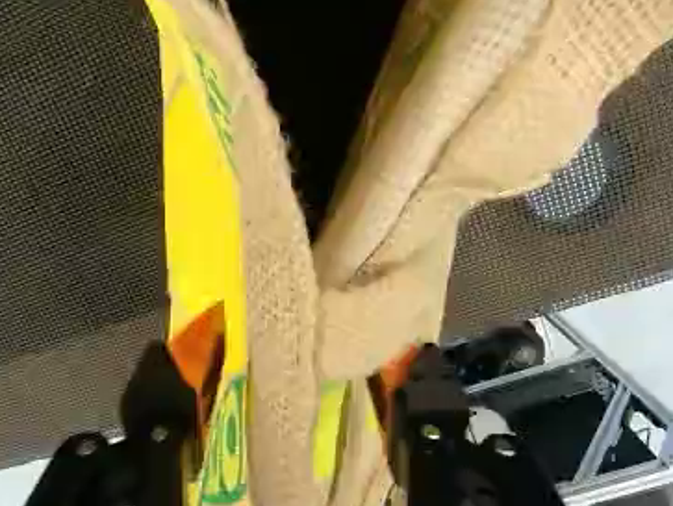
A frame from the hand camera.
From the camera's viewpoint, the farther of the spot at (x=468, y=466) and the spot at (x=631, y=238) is the spot at (x=631, y=238).
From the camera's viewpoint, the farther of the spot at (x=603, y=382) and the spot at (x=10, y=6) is the spot at (x=603, y=382).
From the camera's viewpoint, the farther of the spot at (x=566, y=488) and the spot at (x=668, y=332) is the spot at (x=668, y=332).
